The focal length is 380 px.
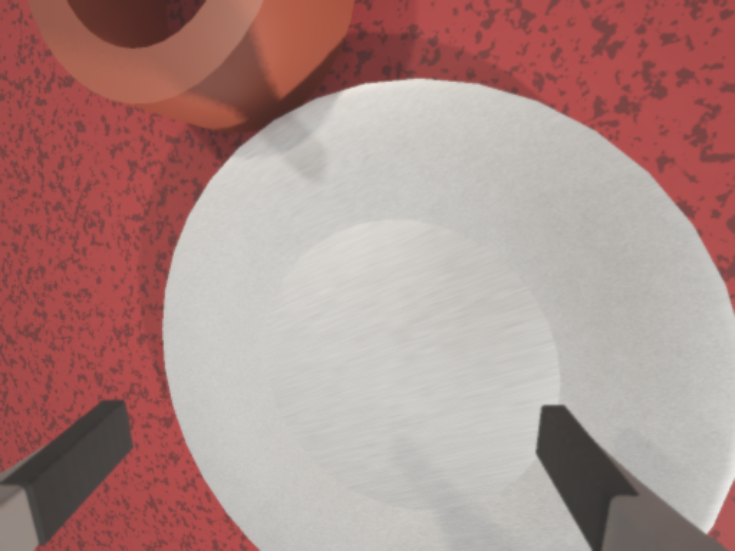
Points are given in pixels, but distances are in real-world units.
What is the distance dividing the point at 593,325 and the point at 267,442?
0.482 feet

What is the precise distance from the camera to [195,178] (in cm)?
18.3

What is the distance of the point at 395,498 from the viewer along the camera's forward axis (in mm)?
167

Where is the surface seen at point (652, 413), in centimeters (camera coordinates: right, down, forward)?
(9.1, 4.4, 12.2)

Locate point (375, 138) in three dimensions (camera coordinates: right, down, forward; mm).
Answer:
(3, -49, 138)

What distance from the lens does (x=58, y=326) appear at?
231 mm

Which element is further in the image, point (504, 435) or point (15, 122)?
point (15, 122)

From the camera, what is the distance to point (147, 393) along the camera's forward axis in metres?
0.214

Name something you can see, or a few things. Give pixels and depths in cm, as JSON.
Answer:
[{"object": "plate", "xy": [441, 325], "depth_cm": 15.0}]

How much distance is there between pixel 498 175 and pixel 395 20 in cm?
7.2

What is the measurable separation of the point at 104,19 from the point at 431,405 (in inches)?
7.64

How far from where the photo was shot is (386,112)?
0.133 meters

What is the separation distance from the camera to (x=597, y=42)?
124 mm

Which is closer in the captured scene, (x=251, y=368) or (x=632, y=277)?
(x=632, y=277)

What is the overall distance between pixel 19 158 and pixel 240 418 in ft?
0.651

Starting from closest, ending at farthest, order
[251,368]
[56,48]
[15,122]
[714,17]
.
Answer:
[714,17]
[56,48]
[251,368]
[15,122]

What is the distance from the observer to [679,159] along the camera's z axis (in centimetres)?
12.1

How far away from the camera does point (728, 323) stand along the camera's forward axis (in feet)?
0.355
